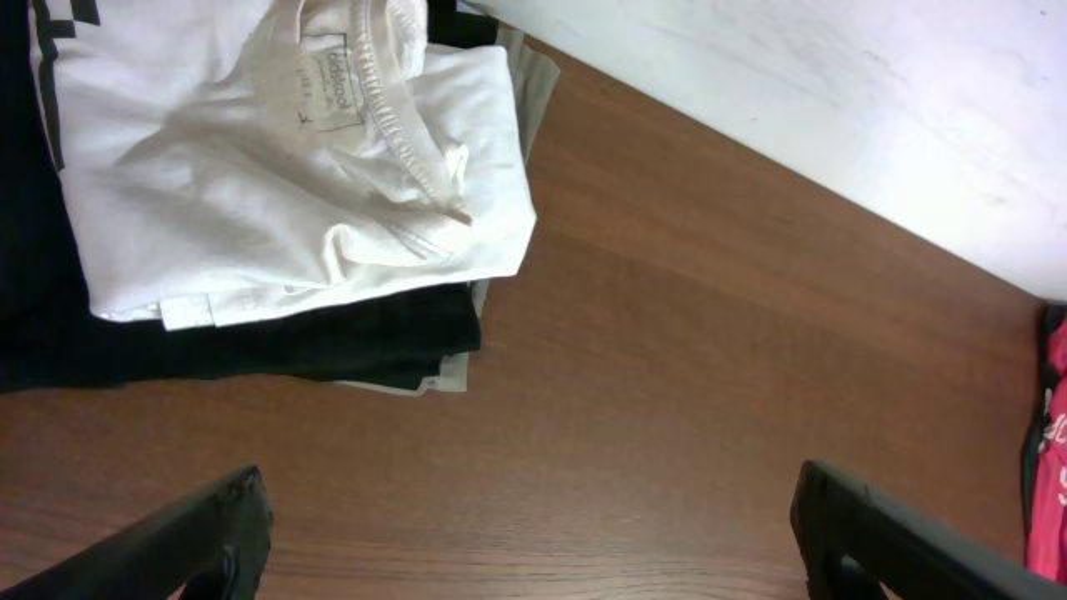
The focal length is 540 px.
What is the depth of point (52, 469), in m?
0.286
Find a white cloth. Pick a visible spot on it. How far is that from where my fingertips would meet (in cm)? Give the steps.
Where the fingertips would meet: at (530, 492), depth ≈ 9.5 cm
White cloth: at (294, 175), depth ≈ 25.6 cm
Ahead = object depth − fingertip depth = 25.6 − 9.5 = 16.1 cm
Right of the fingertips ≈ -11.4 cm
Down from the fingertips ≈ -9.3 cm
Distance = √(ahead² + right² + down²) = √(16.1² + (-11.4)² + (-9.3)²) = 21.8 cm
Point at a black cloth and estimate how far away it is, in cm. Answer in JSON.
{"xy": [379, 340], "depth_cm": 31.4}
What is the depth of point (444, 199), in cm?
29.4
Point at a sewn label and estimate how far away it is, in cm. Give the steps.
Pixel: (330, 114)
Opposite edges: (300, 82), (355, 82)
Span in the image = 355 − 300 = 55 px
Real span ≈ 2.6 cm
Distance from the camera = focal length × real span / span in the image = 540 × 2.6 / 55 = 25.5 cm
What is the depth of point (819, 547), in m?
0.087
